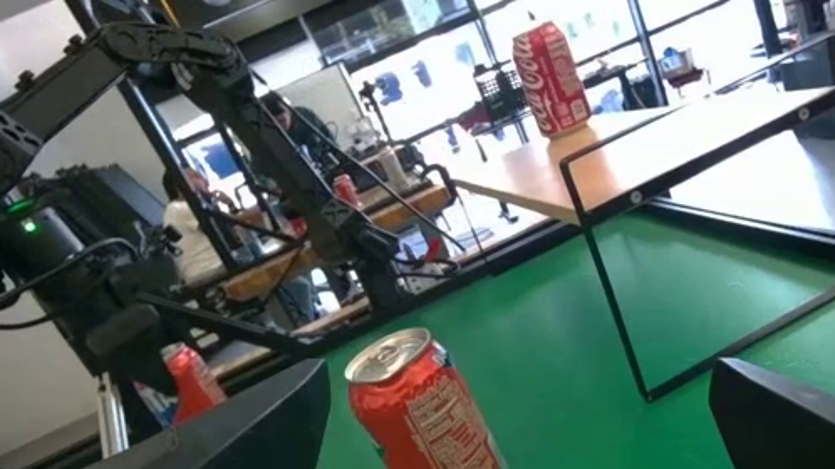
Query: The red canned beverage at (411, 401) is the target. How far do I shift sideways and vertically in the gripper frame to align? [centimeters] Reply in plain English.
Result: To center the red canned beverage at (411, 401) on the tool axis, the gripper moves 5.1 centimeters to the left and 10.3 centimeters down.
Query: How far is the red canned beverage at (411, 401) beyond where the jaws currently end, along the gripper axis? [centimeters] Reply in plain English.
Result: Moving straight along its axis, the tool tip reaches the level of the red canned beverage at (411, 401) after 16.7 centimeters.
